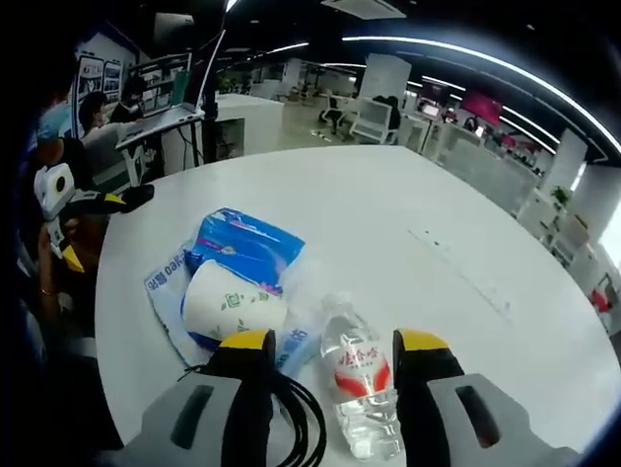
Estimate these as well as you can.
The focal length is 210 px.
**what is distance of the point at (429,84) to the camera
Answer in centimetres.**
Around 239.5 centimetres

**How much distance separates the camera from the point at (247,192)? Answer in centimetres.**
Around 42.0 centimetres

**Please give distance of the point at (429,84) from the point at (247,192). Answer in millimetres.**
Around 3716 millimetres

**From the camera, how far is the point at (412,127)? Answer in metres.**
Around 2.995 metres

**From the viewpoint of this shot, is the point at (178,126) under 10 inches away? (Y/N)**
N

